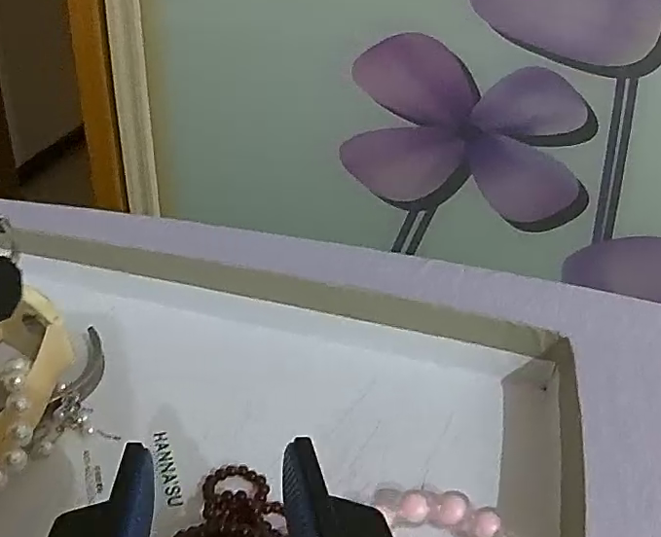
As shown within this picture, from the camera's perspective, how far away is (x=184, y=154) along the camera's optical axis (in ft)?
2.31

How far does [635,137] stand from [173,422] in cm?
56.8

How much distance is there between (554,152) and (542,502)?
0.49 m

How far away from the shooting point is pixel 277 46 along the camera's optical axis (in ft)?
2.00

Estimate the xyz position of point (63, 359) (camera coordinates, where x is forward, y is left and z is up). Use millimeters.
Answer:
(218, 104, -36)

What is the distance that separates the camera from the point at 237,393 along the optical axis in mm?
236

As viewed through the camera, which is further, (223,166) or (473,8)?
(223,166)

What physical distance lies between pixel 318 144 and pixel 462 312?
0.45 m

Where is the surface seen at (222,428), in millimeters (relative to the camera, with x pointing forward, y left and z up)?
(219, 40, -61)

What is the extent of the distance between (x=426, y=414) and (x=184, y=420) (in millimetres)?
96

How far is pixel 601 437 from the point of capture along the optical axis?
229 mm

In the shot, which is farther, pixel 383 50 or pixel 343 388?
pixel 383 50

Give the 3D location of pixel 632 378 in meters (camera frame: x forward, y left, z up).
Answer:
(0.260, -0.147, -0.049)

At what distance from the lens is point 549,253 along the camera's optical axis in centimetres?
67.3

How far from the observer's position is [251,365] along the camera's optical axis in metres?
0.25

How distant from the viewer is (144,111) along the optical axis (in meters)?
0.67

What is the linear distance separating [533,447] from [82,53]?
628 mm

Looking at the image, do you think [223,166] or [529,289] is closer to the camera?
[529,289]

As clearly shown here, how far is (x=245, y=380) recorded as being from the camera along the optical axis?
0.24 meters

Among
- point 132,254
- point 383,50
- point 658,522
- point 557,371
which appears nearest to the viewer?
point 658,522

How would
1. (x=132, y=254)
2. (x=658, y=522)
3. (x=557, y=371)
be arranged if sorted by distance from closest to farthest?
(x=658, y=522) < (x=557, y=371) < (x=132, y=254)

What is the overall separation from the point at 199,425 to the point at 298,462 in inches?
4.81

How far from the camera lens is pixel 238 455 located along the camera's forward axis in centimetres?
20.9
